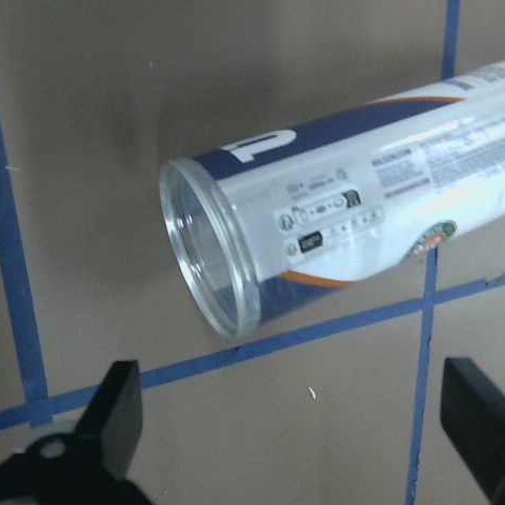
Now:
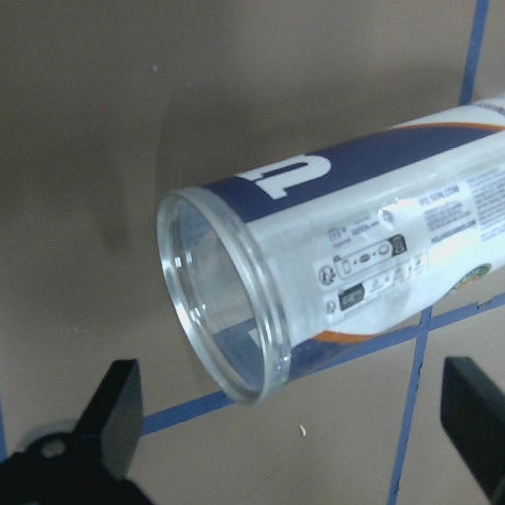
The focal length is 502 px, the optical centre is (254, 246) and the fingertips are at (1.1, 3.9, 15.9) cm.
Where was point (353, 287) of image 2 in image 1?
[311, 234]
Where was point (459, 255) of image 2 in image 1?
[415, 210]
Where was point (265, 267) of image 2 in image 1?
[232, 216]
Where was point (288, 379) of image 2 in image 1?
[262, 317]
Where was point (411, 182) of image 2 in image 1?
[365, 146]
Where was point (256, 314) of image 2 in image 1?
[226, 256]
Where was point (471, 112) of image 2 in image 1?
[436, 87]
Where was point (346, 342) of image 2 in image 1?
[311, 284]
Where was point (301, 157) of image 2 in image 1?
[276, 131]
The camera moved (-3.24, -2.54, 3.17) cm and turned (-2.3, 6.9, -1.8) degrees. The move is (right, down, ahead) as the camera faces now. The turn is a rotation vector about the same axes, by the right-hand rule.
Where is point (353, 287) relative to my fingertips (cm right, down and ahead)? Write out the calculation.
Same point in image 1: (311, 234)
Lens distortion: small
Without the rotation = (311, 234) rotated by (2.3, -6.9, 1.8) degrees = (251, 215)
Parallax in x = 251 - 353 = -102 px
Pixels from centre = 251 - 254 = -3 px
Depth = (focal length · move right - pixels from centre · move ahead) / parallax = (502 · (-3.24) - (-3) · 3.17) / (-102) = (-1626.48 - (-9.51)) / (-102) = -1616.97 / (-102) = 15.9 cm
Right of the camera = (x - centre x) · depth / focal length = (353 - 254) · 15.9 / 502 = 3.1 cm
Down from the camera = (y - centre y) · depth / focal length = (287 - 246) · 15.9 / 502 = 1.3 cm
Offset = (right, down, depth) - fingertips = (3.1, 1.3, 15.9) - (1.1, 3.9, 15.9) = (2.0, -2.6, 0.0) cm
Is that point where the fingertips would close? no
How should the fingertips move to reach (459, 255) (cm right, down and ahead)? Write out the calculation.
Same point in image 1: (415, 210)
Lens distortion: small
Without the rotation = (415, 210) rotated by (2.3, -6.9, 1.8) degrees = (352, 195)
Parallax in x = 352 - 459 = -107 px
Pixels from centre = 352 - 254 = 98 px
Depth = (focal length · move right - pixels from centre · move ahead) / parallax = (502 · (-3.24) - 98 · 3.17) / (-107) = (-1626.48 - 310.66) / (-107) = -1937.14 / (-107) = 18.1 cm
Right of the camera = (x - centre x) · depth / focal length = (459 - 254) · 18.1 / 502 = 7.4 cm
Down from the camera = (y - centre y) · depth / focal length = (255 - 246) · 18.1 / 502 = 0.3 cm
Offset = (right, down, depth) - fingertips = (7.4, 0.3, 18.1) - (1.1, 3.9, 15.9) = (6.3, -3.6, 2.2) cm
Is that point where the fingertips would close? no
